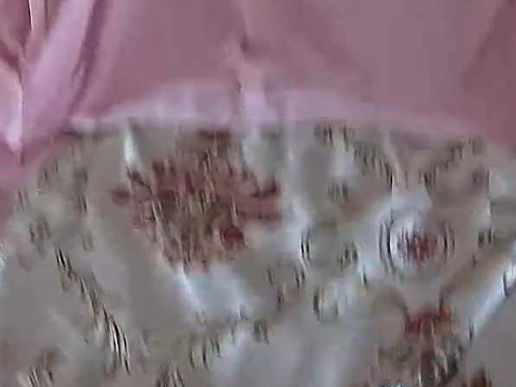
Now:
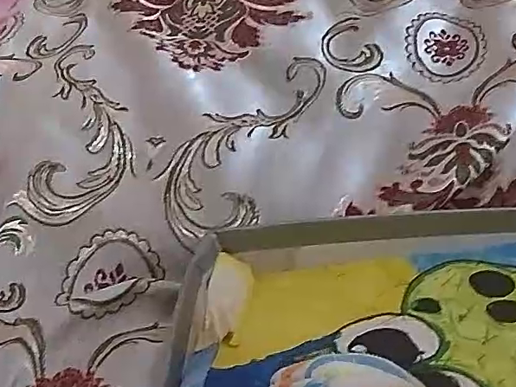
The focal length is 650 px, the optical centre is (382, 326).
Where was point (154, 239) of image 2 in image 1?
out of view
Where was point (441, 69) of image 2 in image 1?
[411, 270]
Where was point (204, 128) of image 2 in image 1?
[192, 329]
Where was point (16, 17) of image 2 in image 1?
[21, 195]
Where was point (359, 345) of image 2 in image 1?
out of view
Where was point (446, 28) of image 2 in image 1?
[417, 227]
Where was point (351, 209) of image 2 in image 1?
out of view
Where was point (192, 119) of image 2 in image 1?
[181, 318]
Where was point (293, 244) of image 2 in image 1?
out of view
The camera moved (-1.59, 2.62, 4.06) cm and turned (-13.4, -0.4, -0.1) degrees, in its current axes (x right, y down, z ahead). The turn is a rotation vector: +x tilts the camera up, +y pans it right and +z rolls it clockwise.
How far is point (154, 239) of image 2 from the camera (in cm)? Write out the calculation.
Same point in image 1: out of view, so can't triangulate
Estimated depth ≈ 35.4 cm
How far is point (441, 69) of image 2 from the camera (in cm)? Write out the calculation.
Same point in image 1: (411, 270)
Lens distortion: too large to triangulate
Estimated depth ≈ 45.1 cm
